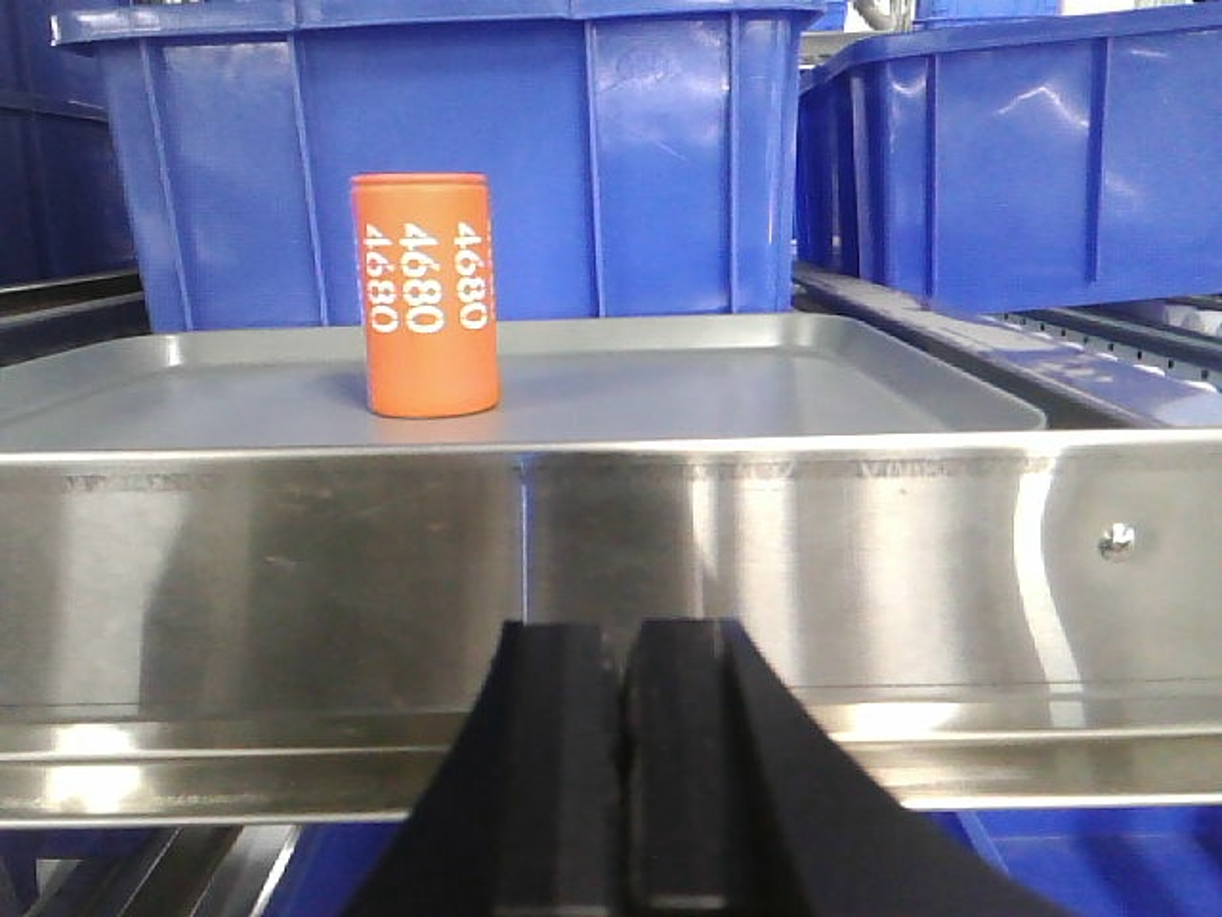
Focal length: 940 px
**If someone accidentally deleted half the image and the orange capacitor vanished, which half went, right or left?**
left

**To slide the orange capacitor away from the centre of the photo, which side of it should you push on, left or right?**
right

